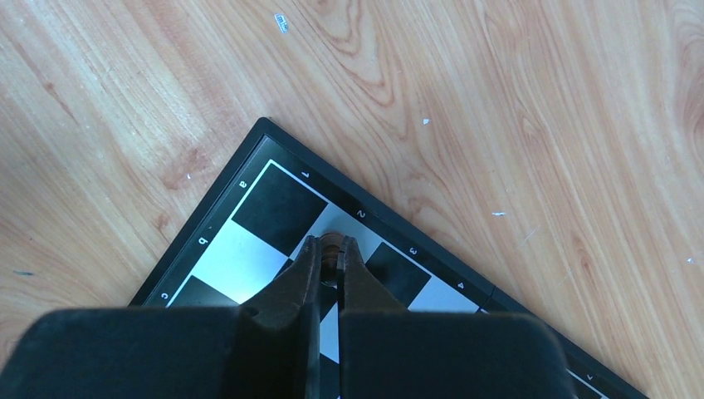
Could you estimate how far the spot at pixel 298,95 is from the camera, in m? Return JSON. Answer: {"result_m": 0.170}
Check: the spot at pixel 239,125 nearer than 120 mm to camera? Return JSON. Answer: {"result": false}
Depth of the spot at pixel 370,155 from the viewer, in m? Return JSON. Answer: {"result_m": 0.179}
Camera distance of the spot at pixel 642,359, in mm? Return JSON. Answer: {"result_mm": 219}
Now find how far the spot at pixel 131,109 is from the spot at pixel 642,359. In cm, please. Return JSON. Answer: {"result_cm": 32.0}
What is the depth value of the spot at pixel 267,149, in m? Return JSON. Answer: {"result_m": 0.157}
